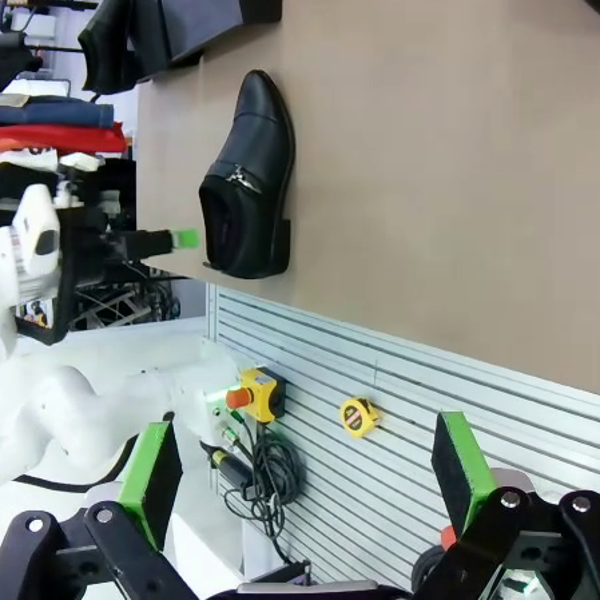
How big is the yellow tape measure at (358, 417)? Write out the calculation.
True size: about 5.9 cm
Endpoints: (346, 401), (369, 431)
Apparent size = sqrt((369 - 346)^2 + (431 - 401)^2) = 38 px
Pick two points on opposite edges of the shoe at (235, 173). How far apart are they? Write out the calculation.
True size: about 10.1 cm
Endpoints: (207, 172), (288, 176)
Apparent size = sqrt((288 - 207)^2 + (176 - 172)^2) = 81 px
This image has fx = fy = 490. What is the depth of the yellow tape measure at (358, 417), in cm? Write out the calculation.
Distance = focal length * true size / apparent size = 490 * 5.9 / 38 = 76.1 cm
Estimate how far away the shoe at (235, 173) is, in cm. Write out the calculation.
Distance = focal length * true size / apparent size = 490 * 10.1 / 81 = 61.1 cm
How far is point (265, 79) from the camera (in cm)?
58.7
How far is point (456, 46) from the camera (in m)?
0.395
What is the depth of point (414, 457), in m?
0.658
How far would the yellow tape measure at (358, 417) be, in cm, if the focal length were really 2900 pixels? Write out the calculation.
Distance = focal length * true size / apparent size = 2900 * 5.9 / 38 = 450.3 cm
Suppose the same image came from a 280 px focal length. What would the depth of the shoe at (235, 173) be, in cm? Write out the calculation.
Distance = focal length * true size / apparent size = 280 * 10.1 / 81 = 34.9 cm
